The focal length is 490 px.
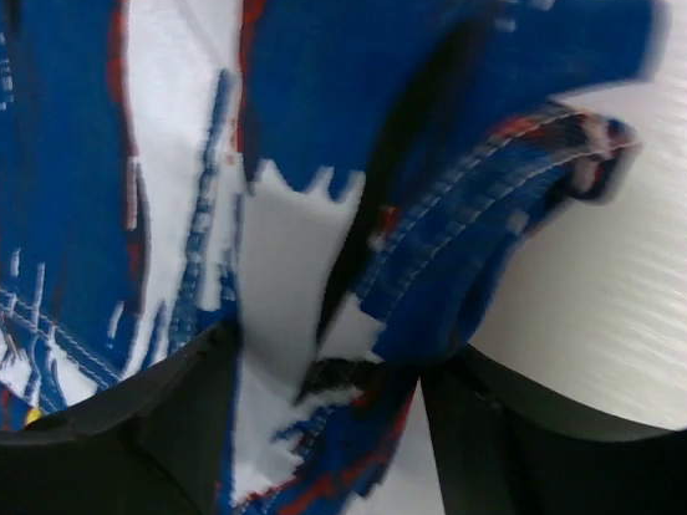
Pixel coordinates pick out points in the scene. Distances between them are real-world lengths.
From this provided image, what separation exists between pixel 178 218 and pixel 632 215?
0.119 metres

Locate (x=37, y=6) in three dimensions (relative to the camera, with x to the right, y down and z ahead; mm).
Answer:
(-93, -76, 145)

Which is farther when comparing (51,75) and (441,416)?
(51,75)

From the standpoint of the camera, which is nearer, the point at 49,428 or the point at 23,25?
the point at 49,428

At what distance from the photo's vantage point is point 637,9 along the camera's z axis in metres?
0.095

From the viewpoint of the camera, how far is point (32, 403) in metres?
0.207

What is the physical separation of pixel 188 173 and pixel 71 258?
0.227 ft

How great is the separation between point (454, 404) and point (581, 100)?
65 millimetres

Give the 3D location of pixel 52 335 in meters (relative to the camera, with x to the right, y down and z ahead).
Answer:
(-0.114, 0.031, 0.188)

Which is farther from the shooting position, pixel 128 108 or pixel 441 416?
pixel 128 108

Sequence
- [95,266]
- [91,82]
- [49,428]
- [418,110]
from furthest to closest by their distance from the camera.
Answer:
[95,266]
[91,82]
[418,110]
[49,428]

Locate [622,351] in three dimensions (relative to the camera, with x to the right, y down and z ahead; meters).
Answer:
(0.072, 0.024, 0.127)

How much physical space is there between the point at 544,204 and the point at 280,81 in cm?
6.9

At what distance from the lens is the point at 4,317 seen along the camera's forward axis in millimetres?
202

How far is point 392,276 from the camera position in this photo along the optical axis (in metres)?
0.104

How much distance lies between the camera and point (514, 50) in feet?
0.306

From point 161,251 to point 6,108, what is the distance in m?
0.080

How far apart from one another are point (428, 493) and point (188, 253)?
0.374 feet

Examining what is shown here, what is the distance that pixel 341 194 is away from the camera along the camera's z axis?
105 millimetres

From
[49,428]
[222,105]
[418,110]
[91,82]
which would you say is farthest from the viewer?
[91,82]

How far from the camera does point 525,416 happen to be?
7.7cm

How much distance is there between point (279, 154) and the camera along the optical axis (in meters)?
0.115

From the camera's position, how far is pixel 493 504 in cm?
8.0
